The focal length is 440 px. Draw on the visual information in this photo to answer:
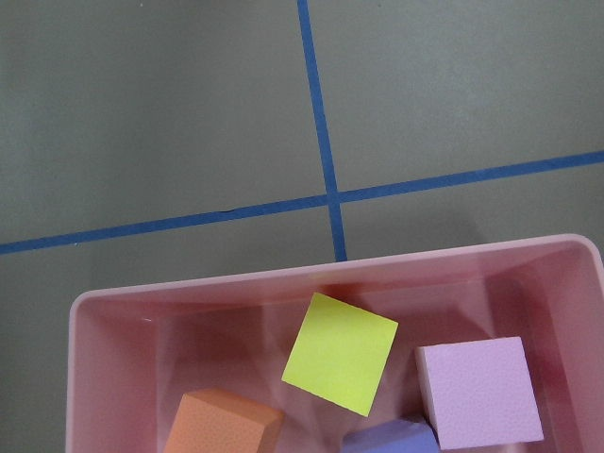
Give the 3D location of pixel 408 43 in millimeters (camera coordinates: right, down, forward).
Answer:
(100, -172, 412)

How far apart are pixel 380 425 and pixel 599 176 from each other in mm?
269

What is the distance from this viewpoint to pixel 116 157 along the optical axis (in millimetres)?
428

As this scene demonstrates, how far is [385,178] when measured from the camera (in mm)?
384

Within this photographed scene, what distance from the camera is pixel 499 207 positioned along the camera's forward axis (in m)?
0.364

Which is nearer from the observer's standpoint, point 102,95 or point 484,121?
point 484,121

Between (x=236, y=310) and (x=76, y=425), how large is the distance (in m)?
0.141

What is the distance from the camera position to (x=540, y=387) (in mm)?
326

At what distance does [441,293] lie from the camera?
0.350m

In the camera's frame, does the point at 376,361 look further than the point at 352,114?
No

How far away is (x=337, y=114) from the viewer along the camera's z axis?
0.406 m

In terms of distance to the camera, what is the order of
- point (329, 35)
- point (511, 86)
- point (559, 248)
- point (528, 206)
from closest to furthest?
point (559, 248) → point (528, 206) → point (511, 86) → point (329, 35)

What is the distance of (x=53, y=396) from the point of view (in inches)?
14.94

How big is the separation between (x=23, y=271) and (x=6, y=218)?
60mm

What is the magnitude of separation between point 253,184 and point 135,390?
0.196m

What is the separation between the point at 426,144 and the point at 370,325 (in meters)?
0.182

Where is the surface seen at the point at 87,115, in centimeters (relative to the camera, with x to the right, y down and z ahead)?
(-22.0, -11.2, 44.5)

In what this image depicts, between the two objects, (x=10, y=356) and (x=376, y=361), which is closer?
(x=376, y=361)

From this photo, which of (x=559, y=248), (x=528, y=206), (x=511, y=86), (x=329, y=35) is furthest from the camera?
(x=329, y=35)

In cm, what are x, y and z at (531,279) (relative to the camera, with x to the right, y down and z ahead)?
(17.2, 4.1, 32.5)

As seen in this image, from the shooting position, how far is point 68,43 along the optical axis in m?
0.470

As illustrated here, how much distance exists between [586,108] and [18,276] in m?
0.537

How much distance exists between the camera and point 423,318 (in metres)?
0.348
